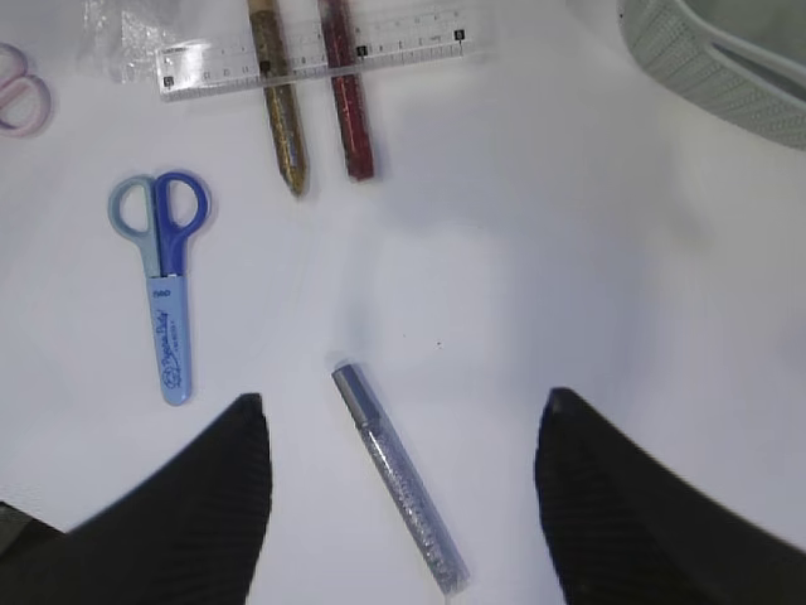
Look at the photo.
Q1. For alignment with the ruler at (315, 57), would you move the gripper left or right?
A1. Left

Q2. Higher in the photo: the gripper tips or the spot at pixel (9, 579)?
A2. The gripper tips

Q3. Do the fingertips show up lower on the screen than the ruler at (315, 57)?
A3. Yes

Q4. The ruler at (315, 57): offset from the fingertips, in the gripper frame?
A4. 0.039 m left, 0.045 m up, 0.244 m forward

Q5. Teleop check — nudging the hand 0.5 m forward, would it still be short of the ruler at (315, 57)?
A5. No

